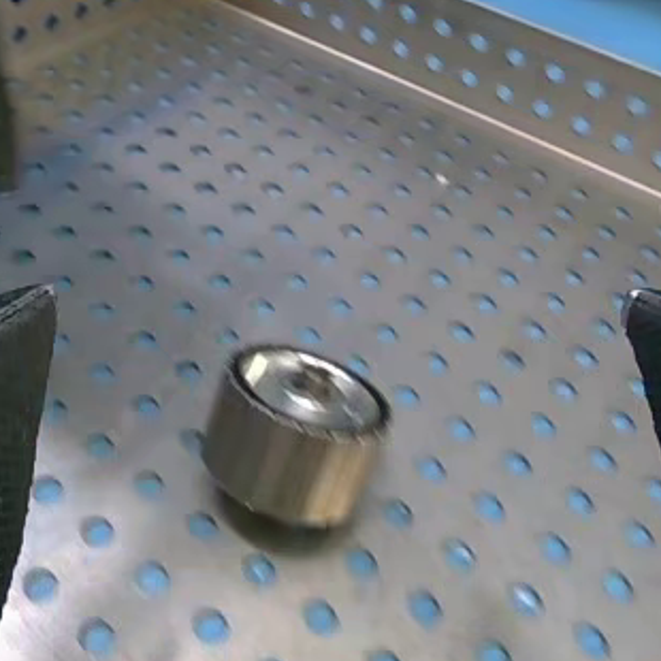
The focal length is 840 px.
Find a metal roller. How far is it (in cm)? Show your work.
Position in the image: (297, 427)
Edges: (214, 404), (372, 468)
Apparent size = sqrt((372 - 214)^2 + (468 - 404)^2) = 170 px
Real size: about 3.4 cm
Depth = focal length * real size / apparent size = 840 * 3.4 / 170 = 16.8 cm
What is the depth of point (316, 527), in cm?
17.7
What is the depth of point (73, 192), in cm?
26.0
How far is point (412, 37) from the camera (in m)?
0.319
